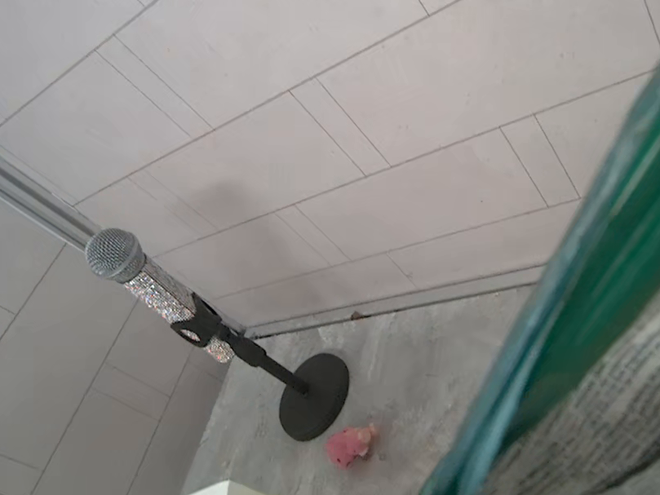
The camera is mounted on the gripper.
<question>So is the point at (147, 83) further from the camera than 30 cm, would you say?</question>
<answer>Yes</answer>
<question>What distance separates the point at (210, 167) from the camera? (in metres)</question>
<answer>Approximately 0.682 m</answer>
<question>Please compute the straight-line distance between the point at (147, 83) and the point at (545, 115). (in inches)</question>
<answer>Approximately 16.0 in</answer>
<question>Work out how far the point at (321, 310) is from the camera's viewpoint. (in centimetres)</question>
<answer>Approximately 89.3 cm</answer>
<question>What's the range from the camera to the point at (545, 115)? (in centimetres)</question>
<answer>Approximately 46.9 cm</answer>
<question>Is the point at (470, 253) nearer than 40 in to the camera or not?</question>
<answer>Yes</answer>
